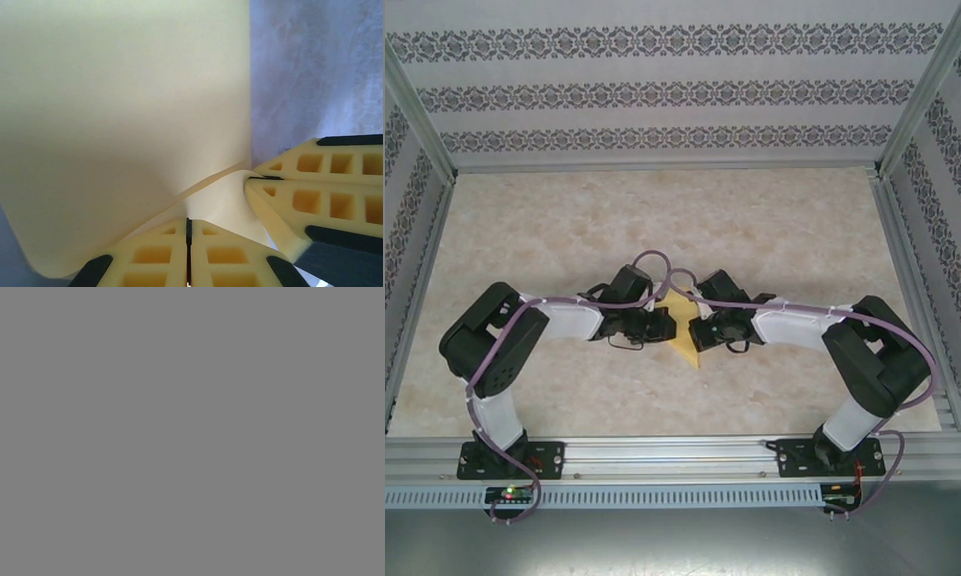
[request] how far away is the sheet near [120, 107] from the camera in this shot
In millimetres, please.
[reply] I'd estimate 72 millimetres.
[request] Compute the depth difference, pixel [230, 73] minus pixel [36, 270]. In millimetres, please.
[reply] It's 39 millimetres deeper.
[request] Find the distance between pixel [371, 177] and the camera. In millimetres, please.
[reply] 88 millimetres.
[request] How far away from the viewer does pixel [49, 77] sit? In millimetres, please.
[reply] That's 58 millimetres.
